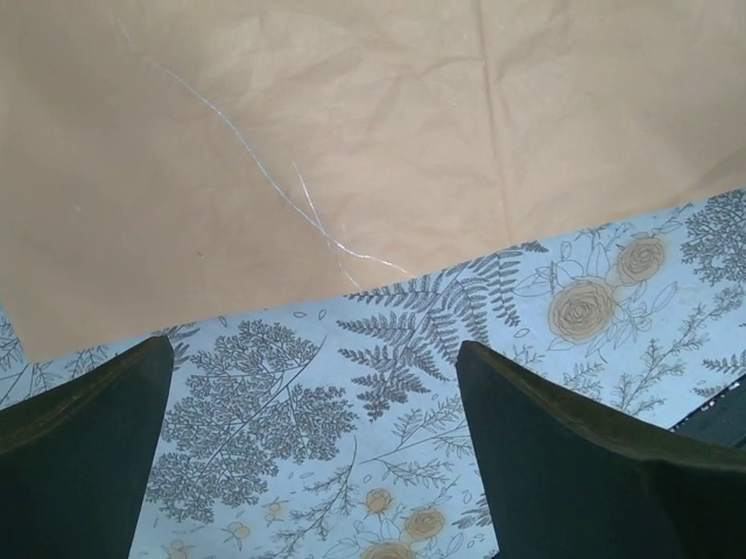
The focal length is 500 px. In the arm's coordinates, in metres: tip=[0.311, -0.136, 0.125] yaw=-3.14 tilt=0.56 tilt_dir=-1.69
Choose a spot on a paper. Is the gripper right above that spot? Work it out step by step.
Paper: pixel (210, 157)
Going straight down, the gripper lands at: (302, 253)
Offset right in the picture ≈ -0.044 m
Offset up in the picture ≈ 0.047 m
Picture right, in the arm's axes = (cos(yaw), sin(yaw)) = (cos(-3.14), sin(-3.14)) = (-1.000, -0.002)
Picture up, in the arm's axes = (-sin(yaw), cos(yaw)) = (0.002, -1.000)
Move = offset right × picture right + offset up × picture up = -0.044 × (-1.000, -0.002) + 0.047 × (0.002, -1.000) = (0.044, -0.047) m
New position = tip + move = (0.311, -0.136) + (0.044, -0.047) = (0.355, -0.183) m
Distance to move = √(0.044² + (-0.047)²) = 0.064 m
Lined up (within 0.02 m)? 0.064 ≥ 0.02, so no
